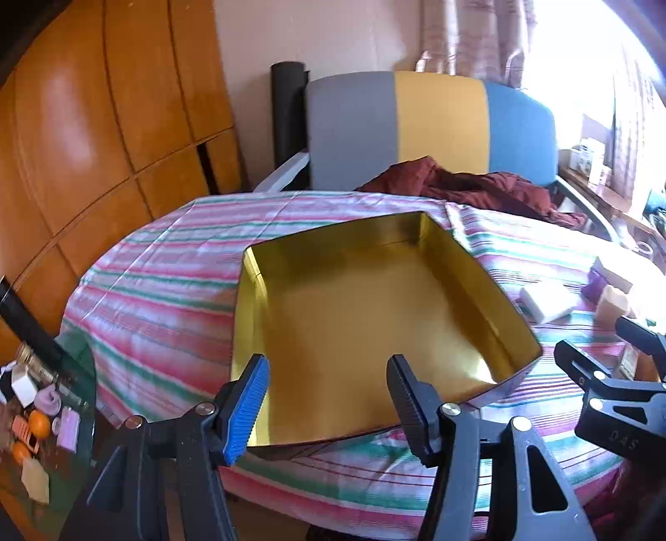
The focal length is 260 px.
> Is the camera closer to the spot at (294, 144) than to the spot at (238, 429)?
no
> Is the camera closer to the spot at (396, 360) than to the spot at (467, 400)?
yes
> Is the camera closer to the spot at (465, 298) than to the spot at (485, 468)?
no
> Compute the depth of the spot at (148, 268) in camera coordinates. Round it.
From the lens, the spot at (148, 268) is about 45 centimetres away.
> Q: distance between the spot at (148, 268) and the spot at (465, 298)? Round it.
Between the spot at (148, 268) and the spot at (465, 298), the distance is 58 centimetres.
